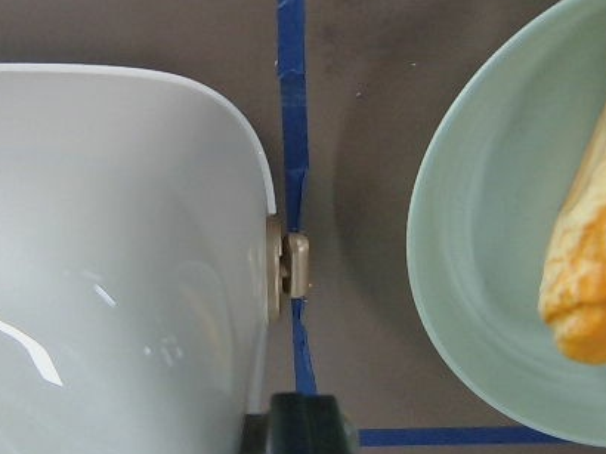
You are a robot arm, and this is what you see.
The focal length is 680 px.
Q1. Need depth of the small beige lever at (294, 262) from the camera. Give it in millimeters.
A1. The camera is 248 mm from the small beige lever at (294, 262).

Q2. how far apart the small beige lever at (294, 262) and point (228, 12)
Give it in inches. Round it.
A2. Close to 4 in.

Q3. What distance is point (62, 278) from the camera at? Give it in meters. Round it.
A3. Around 0.13 m.

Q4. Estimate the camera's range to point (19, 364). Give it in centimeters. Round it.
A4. Somewhere near 12 cm.

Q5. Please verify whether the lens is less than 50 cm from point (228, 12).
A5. Yes

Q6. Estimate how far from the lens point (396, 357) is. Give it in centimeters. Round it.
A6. Depth: 32 cm.

